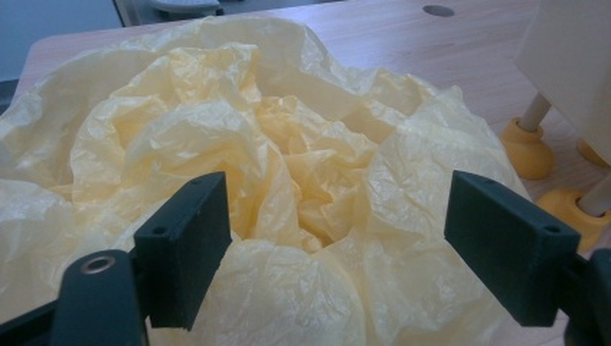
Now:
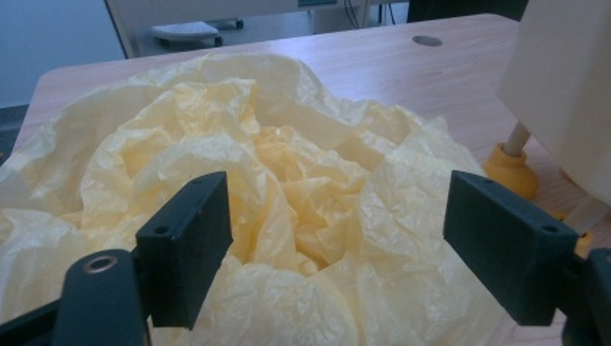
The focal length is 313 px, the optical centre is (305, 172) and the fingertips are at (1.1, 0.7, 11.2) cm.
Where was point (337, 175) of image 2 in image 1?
[344, 147]
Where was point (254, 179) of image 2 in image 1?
[255, 150]
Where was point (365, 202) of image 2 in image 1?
[373, 176]
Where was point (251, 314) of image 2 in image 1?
[251, 292]
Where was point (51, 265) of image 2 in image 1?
[38, 239]
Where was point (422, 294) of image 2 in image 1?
[435, 274]
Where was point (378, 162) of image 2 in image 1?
[387, 134]
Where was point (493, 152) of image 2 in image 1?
[508, 127]
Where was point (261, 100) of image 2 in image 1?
[263, 68]
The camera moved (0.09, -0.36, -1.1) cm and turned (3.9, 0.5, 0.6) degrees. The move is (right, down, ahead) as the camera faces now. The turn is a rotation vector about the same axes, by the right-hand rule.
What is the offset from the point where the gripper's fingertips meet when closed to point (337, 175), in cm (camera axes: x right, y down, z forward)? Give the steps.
Match in image 1: (344, 147)
Lens distortion: small
With the camera's turn undone = (344, 147) rotated by (-3.9, -0.5, -0.6) degrees = (341, 168)
Parallax in y = 168 − 175 = -7 px, too small to triangulate
Estimated depth ≈ 18.7 cm
Right of the camera = (x − centre x) × depth / focal length = (337 − 305) × 18.7 / 313 = 1.9 cm
Down from the camera = (y − centre y) × depth / focal length = (175 − 172) × 18.7 / 313 = 0.2 cm
Offset = (right, down, depth) − fingertips = (1.9, 0.2, 18.7) − (1.1, 0.7, 11.2) = (0.8, -0.5, 7.5) cm
Between the fingers? no
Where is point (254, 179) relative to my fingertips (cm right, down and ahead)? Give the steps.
Match in image 1: (255, 150)
Lens distortion: small
With the camera's turn undone = (255, 150) rotated by (-3.9, -0.5, -0.6) degrees = (252, 172)
Parallax in y = 172 − 179 = -7 px, too small to triangulate
Estimated depth ≈ 16.1 cm
Right of the camera = (x − centre x) × depth / focal length = (254 − 305) × 16.1 / 313 = -2.6 cm
Down from the camera = (y − centre y) × depth / focal length = (179 − 172) × 16.1 / 313 = 0.4 cm
Offset = (right, down, depth) − fingertips = (-2.6, 0.4, 16.1) − (1.1, 0.7, 11.2) = (-3.7, -0.3, 4.9) cm
Between the fingers? no
